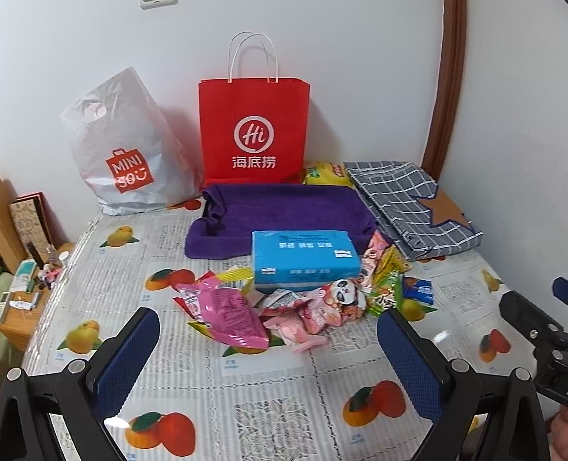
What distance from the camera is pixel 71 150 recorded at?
0.41 meters

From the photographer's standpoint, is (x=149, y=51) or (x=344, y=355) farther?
(x=149, y=51)

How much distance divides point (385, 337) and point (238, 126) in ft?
1.67

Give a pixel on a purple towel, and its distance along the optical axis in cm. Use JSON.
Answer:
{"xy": [282, 212], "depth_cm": 56.1}

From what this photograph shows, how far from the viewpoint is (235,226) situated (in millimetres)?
510

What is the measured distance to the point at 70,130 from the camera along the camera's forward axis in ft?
1.24

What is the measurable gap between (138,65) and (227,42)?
221 millimetres

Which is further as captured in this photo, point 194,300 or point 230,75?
point 230,75

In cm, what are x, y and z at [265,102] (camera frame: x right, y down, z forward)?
(-3.5, -26.1, 48.9)

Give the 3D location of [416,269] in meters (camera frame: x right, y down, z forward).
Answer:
(0.249, 0.071, 0.441)

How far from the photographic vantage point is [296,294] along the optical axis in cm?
33.3

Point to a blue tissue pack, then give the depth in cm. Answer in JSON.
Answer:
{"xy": [303, 255], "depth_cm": 36.8}

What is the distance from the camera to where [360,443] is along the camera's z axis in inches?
7.99

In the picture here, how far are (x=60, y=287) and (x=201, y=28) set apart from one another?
2.015ft

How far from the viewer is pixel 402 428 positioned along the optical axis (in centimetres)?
21.3

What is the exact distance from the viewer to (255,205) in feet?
1.90

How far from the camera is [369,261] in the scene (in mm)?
418

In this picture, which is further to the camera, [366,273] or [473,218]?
[473,218]

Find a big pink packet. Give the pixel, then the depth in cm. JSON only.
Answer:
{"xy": [227, 314], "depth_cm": 28.4}

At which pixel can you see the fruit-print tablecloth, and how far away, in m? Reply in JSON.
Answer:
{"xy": [274, 416], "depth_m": 0.229}

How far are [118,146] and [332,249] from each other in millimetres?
444
